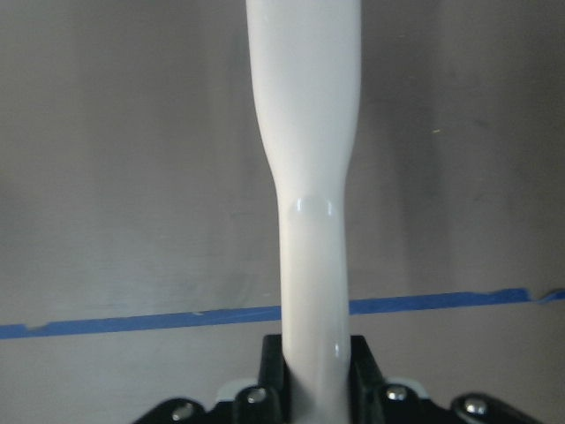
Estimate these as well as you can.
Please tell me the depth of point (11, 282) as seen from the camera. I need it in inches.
Approximately 11.1 in.
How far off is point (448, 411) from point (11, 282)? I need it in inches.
I get 11.5 in.
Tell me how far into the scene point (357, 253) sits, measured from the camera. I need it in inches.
Somewhere near 10.8 in.
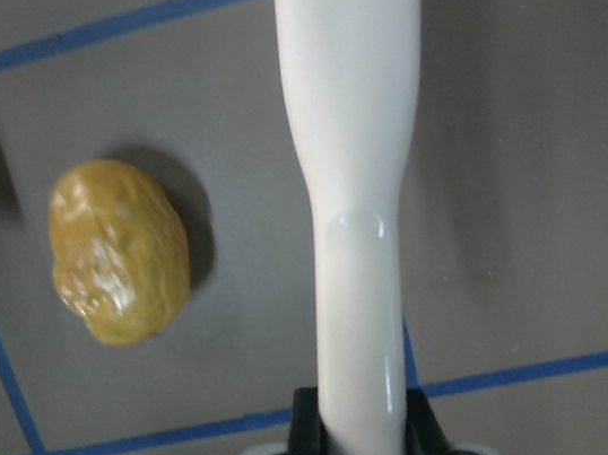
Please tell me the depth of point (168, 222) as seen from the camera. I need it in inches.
Approximately 10.5 in.
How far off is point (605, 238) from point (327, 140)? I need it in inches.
I get 7.8 in.
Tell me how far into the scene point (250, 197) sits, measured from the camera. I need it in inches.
Somewhere near 11.2 in.
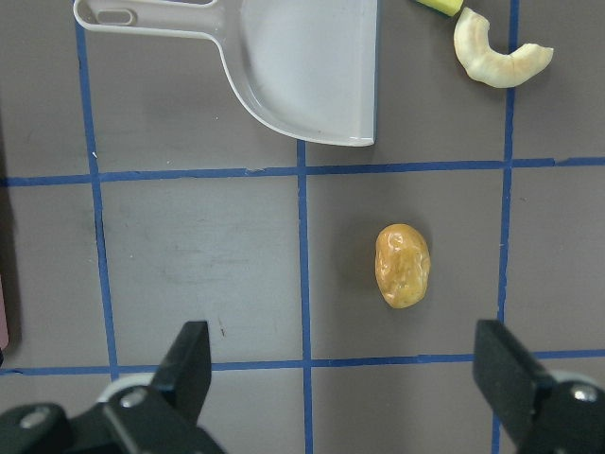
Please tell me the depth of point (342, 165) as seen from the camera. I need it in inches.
Approximately 20.2 in.
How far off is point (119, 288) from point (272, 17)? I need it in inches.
I get 14.0 in.
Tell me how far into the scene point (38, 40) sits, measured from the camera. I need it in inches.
Somewhere near 19.7 in.
